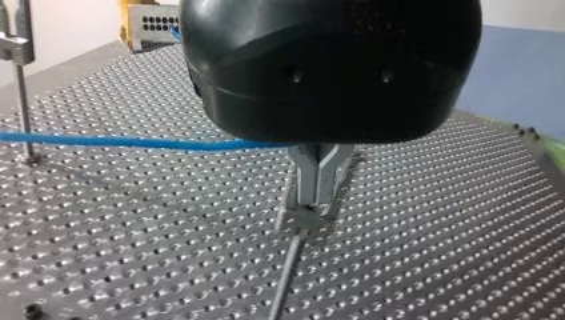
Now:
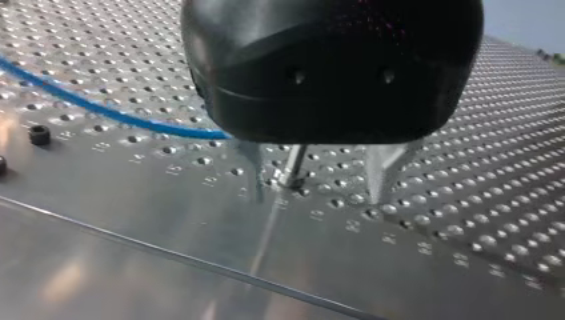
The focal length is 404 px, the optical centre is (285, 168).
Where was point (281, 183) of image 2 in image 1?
out of view
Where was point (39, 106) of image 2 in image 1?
[73, 288]
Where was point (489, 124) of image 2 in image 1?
[452, 242]
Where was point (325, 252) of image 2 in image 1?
out of view
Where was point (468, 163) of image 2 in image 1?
[426, 297]
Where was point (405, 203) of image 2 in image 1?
out of view
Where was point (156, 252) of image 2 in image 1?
out of view
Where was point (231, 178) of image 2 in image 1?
out of view
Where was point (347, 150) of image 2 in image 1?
[321, 297]
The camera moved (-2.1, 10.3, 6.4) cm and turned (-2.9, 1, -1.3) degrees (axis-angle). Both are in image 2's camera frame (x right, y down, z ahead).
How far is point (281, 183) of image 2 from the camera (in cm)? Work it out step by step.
In image 1: out of view, so can't triangulate
Estimated depth ≈ 22.8 cm
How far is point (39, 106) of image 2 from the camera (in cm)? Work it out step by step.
In image 1: (73, 288)
Lens distortion: small
Without the rotation = (73, 288) rotated by (2.9, -1, 1.3) degrees = (64, 262)
Parallax in y = 262 − 106 = 156 px
Pixels from centre = 262 − 168 = 94 px
Depth = (focal length × move down − pixels from centre × move ahead) / parallax = (404 × 10.3 − 94 × 6.4) / 156 = (4161.2 − 601.6) / 156 = 3559.6 / 156 = 22.8 cm
